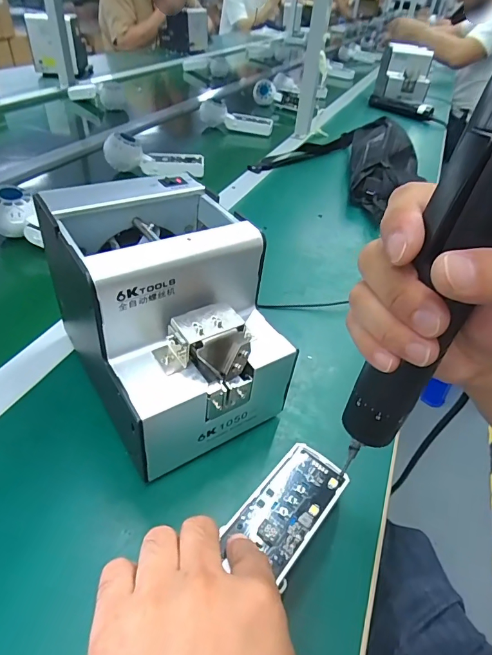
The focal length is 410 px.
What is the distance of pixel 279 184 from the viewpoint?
0.708 metres

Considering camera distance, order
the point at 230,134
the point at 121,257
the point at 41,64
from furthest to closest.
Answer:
1. the point at 41,64
2. the point at 230,134
3. the point at 121,257

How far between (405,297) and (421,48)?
1.404 meters

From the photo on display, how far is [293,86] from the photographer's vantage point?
121.4 cm

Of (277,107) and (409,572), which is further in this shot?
(277,107)

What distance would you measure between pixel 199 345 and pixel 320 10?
120.7 centimetres

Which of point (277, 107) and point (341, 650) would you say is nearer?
point (341, 650)

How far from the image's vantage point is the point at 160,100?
177.0 cm

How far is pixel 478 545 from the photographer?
941 millimetres

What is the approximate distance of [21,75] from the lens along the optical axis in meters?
1.151

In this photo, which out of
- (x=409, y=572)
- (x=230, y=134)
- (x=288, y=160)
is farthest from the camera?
(x=230, y=134)

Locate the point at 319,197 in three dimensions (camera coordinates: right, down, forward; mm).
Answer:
(126, -222, 693)

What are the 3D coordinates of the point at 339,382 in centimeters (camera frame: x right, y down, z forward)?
(8.8, 5.2, 38.6)

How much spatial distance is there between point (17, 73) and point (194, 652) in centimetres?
144.3

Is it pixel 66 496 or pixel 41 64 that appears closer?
pixel 66 496

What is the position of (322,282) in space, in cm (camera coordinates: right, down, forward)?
(9.7, -5.7, 51.1)

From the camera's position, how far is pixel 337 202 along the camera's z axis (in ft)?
2.281

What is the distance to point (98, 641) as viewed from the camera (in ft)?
0.530

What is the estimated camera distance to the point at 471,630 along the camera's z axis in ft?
1.325

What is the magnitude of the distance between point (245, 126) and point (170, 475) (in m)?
0.838

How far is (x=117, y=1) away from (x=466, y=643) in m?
2.086

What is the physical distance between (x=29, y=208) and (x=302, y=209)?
0.386 m

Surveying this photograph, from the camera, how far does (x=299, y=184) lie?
716 mm
